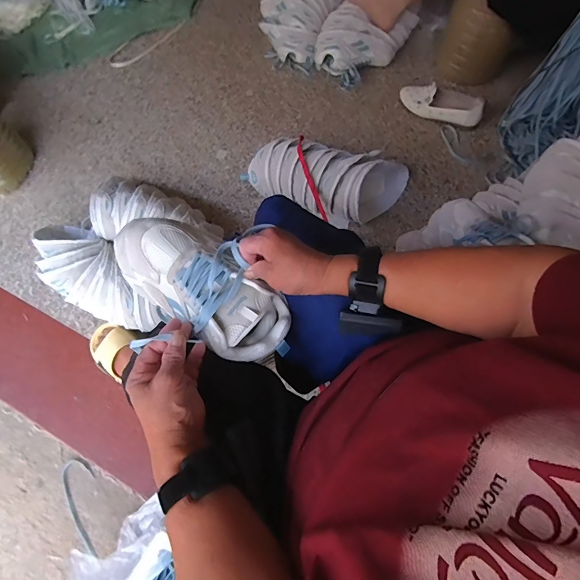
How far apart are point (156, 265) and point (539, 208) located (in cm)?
66.0

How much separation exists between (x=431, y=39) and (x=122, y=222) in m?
1.088

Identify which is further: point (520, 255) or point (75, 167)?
point (75, 167)

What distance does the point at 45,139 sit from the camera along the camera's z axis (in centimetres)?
108.1

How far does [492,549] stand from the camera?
0.580 feet

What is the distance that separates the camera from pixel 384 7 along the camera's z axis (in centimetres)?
108.2

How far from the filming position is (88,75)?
1.159 m

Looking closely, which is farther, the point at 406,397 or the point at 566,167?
the point at 566,167

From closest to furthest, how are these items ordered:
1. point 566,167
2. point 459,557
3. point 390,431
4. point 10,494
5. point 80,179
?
point 459,557 < point 390,431 < point 566,167 < point 10,494 < point 80,179

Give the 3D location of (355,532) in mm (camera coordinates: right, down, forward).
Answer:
(43, 161, 240)

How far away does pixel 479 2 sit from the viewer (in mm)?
889

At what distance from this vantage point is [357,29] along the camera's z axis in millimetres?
1045

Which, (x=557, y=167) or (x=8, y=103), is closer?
(x=557, y=167)

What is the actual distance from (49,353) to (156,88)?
2.823ft

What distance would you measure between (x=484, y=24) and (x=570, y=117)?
0.325 metres

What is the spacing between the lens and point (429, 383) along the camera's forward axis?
27.8cm

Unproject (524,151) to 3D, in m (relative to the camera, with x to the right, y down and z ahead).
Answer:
(0.631, -0.372, 0.972)

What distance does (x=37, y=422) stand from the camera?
83.4 centimetres

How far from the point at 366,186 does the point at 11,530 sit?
114.5 cm

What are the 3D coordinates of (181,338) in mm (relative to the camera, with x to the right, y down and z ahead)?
(-116, 52, 387)

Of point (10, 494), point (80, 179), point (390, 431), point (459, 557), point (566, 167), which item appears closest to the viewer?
point (459, 557)

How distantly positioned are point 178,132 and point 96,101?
0.294 meters

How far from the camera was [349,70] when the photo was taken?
1083 mm
